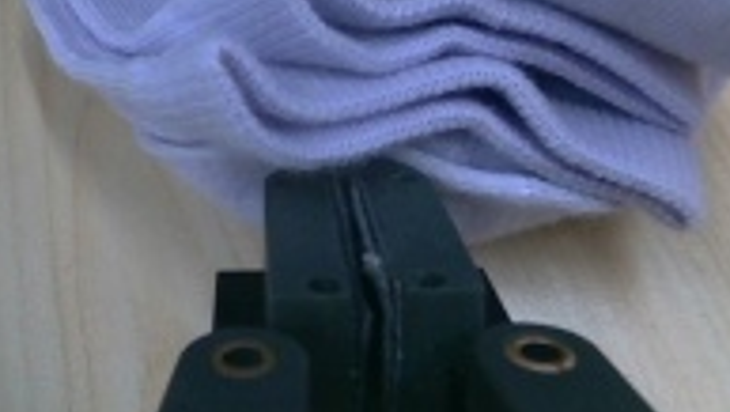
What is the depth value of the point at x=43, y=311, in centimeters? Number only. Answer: 11.6
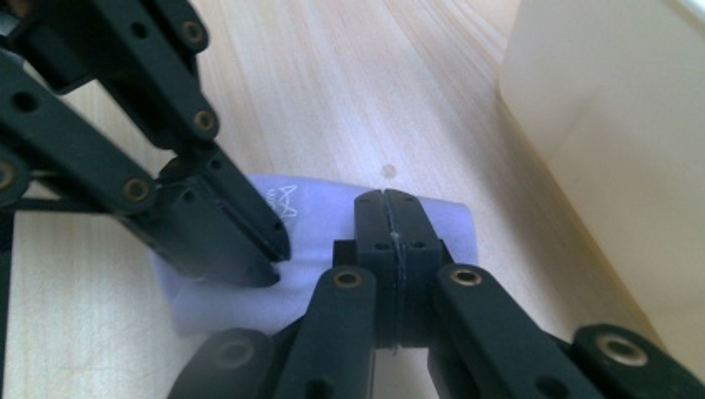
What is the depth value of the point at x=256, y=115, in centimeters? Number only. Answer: 16.4
